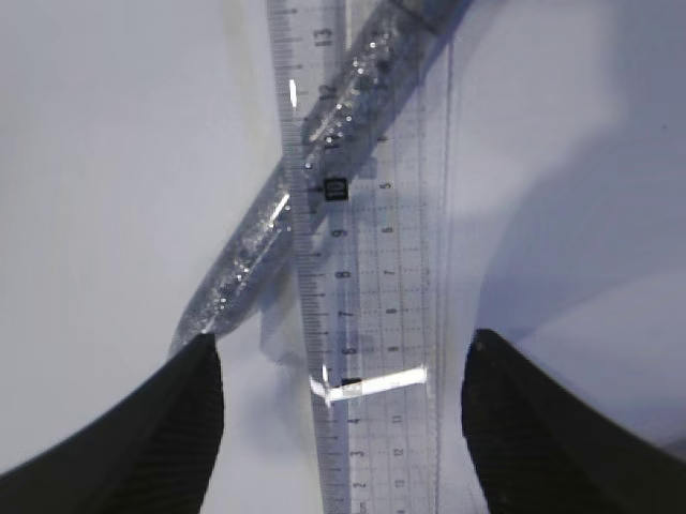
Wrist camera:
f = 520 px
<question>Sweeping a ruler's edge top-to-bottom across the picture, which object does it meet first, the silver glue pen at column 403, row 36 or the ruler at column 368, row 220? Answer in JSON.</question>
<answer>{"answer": "the silver glue pen"}</answer>
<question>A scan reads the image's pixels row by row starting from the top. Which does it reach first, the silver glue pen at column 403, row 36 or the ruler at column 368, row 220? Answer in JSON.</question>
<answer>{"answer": "the silver glue pen"}</answer>
